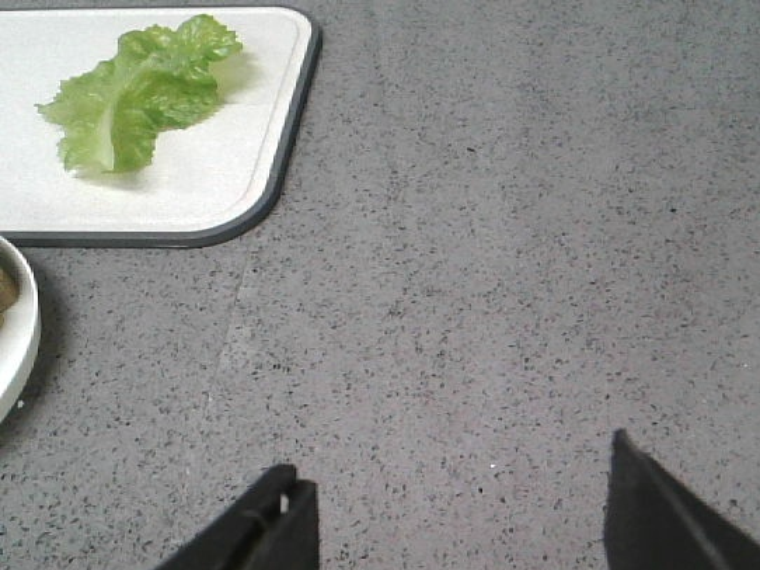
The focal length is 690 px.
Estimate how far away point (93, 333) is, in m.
0.352
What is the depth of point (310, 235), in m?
0.389
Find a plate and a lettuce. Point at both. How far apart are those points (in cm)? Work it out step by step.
Plate: at (25, 322), depth ≈ 34.2 cm
Lettuce: at (157, 87), depth ≈ 44.6 cm
Gap across the image ≈ 15.1 cm
Depth gap = 44.6 - 34.2 = 10.4 cm
Total distance = √(gap across the image² + depth gap²) = √(15.1² + 10.4²) = 18.3 cm
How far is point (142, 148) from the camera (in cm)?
42.4
